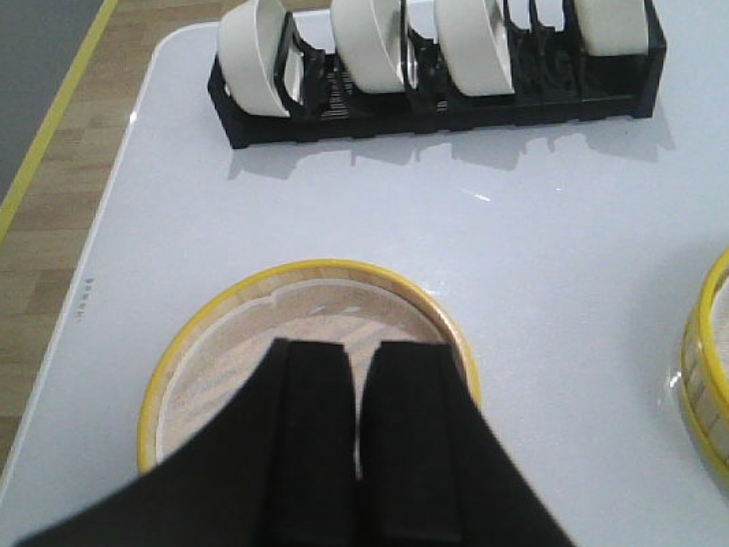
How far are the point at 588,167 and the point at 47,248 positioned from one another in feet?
5.11

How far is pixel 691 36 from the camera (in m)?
0.66

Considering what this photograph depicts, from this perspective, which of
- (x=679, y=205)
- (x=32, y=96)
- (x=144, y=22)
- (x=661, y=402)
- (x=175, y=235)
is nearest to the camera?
(x=661, y=402)

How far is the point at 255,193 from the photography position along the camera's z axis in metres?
0.63

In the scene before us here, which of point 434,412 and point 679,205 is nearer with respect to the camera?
point 434,412

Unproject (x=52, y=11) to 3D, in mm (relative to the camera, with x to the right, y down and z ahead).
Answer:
(-988, -830, 2099)

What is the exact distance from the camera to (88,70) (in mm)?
2190

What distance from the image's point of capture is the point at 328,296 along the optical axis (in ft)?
1.68

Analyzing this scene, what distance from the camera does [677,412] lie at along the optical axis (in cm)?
45.3

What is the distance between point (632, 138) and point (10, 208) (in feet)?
5.70

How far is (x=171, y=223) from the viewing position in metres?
0.62

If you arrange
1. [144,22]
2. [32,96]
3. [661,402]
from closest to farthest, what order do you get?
1. [661,402]
2. [32,96]
3. [144,22]

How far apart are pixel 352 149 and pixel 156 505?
1.931 ft

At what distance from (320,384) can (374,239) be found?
0.48 m

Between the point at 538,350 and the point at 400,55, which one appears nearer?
the point at 538,350

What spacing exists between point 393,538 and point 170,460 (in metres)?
0.03

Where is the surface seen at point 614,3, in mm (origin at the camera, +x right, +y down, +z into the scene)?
(203, -219, 537)

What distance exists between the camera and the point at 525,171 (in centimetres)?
59.3

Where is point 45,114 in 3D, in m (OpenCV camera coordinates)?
(-0.974, -0.488, 2.038)

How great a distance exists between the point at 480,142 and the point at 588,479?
314mm

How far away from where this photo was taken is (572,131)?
610 millimetres

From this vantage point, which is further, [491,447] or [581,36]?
[581,36]

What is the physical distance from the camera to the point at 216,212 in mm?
623
